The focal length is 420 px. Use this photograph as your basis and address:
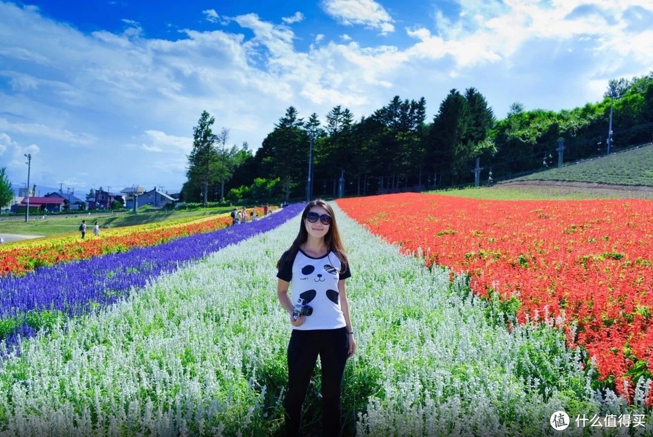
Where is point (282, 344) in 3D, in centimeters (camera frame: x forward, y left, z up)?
(414, 43, -124)

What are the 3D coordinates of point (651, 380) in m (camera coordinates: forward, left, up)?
(2.96, -2.28, -1.14)

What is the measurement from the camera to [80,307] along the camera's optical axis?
18.6 ft

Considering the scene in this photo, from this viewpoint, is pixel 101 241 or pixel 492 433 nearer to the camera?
pixel 492 433

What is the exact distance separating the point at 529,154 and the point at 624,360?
6573 centimetres

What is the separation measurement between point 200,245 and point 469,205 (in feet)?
50.1

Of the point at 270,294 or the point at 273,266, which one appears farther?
the point at 273,266

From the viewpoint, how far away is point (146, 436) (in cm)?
284

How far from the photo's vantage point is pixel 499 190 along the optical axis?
140 feet

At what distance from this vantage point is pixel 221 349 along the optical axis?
161 inches

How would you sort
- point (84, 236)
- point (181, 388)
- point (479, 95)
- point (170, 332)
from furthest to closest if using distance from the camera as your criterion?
point (479, 95)
point (84, 236)
point (170, 332)
point (181, 388)

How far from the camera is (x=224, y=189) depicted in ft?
258

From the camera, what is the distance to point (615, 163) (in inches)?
1841

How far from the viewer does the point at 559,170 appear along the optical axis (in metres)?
50.3

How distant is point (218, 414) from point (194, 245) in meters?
10.5

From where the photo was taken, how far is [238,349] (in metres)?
4.04

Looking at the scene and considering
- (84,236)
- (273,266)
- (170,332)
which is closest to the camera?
(170,332)

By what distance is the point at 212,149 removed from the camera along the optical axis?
205 ft

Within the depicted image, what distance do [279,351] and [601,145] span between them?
75083 millimetres

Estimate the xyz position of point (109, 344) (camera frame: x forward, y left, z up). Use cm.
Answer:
(447, 231, -134)

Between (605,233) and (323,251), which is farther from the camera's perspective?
(605,233)

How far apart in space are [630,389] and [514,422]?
94cm

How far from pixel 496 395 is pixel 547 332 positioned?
1.51 metres
